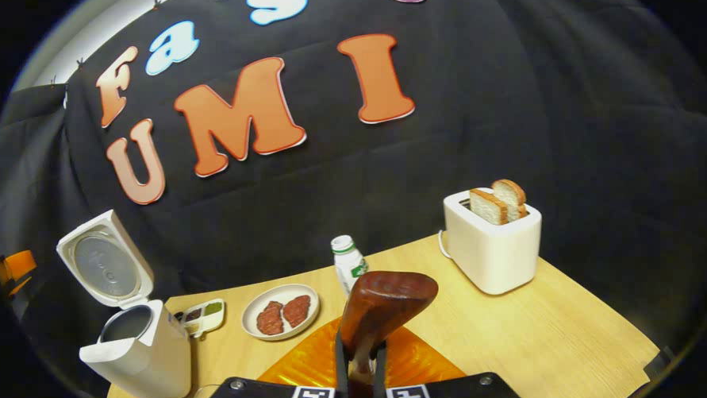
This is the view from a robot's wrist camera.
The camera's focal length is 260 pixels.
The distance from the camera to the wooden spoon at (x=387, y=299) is 3.0 in.
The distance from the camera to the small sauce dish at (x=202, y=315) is 22.6 in.
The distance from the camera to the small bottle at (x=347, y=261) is 16.7 in.
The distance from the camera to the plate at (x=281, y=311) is 21.2 in.
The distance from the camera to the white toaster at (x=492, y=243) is 14.2 in.
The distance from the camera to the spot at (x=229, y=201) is 28.6 in.
